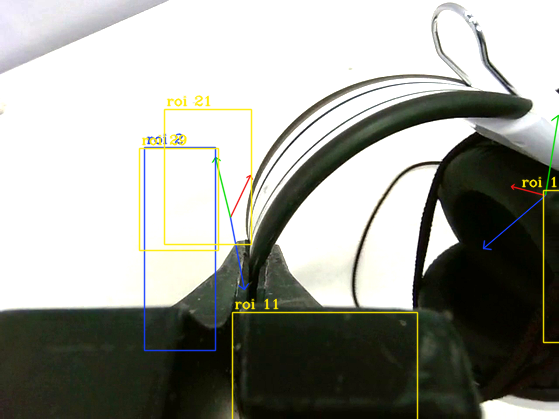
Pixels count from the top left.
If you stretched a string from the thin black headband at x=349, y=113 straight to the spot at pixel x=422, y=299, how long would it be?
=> ~0.133 meters
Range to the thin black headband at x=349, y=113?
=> ~0.120 meters
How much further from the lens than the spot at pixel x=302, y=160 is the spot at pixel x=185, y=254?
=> ~0.275 meters
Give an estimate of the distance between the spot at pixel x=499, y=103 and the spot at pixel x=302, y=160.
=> ~0.064 meters
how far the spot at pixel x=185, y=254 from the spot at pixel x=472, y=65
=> ~0.431 meters
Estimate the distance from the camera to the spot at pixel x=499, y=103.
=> ~0.106 meters
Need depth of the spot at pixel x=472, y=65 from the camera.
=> ~0.436 meters
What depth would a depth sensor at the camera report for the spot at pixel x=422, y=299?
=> ~0.201 meters
